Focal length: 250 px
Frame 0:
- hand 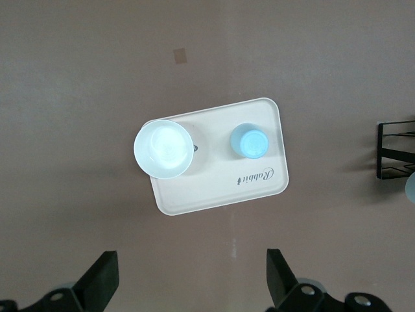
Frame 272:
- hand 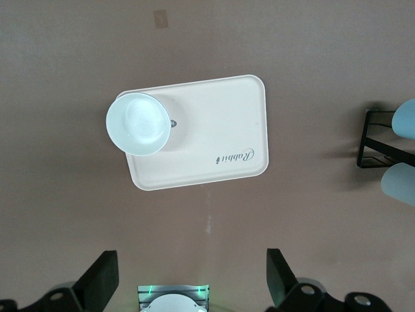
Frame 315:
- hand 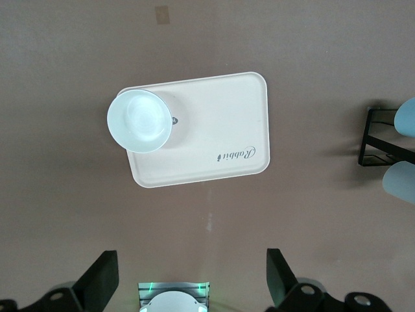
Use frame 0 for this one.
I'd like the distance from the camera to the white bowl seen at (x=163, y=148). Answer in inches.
21.3
